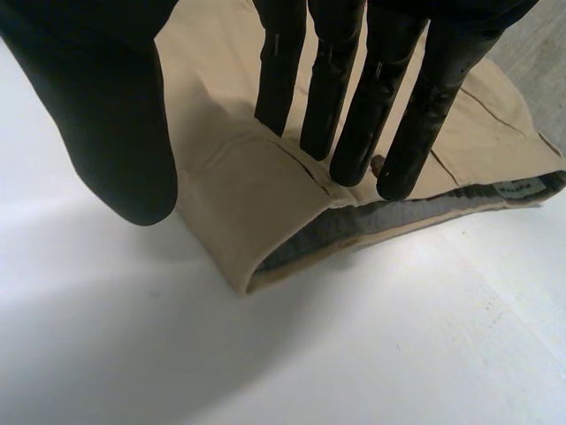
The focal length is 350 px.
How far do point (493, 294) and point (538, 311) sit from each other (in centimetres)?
3.4

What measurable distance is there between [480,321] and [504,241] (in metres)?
0.09

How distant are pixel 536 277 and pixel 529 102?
1.745ft

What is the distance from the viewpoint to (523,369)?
17.0cm

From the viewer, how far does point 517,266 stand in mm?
229

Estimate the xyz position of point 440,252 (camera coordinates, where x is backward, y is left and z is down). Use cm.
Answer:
(-20.5, -9.5, 2.5)

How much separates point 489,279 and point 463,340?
0.06 meters

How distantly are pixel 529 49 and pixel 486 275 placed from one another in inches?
23.60

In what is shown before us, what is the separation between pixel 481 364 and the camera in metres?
0.16

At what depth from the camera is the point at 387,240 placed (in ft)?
0.65

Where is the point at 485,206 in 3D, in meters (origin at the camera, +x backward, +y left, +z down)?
(-0.265, -0.158, -0.002)

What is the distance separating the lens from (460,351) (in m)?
0.16

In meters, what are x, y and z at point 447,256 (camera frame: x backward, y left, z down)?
(-0.205, -0.099, 0.028)

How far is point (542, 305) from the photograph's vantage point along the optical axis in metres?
0.21

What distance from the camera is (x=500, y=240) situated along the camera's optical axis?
9.50 inches

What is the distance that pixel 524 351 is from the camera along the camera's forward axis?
0.584ft

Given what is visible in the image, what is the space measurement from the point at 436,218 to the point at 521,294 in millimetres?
66

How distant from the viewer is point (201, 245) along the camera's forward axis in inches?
5.92
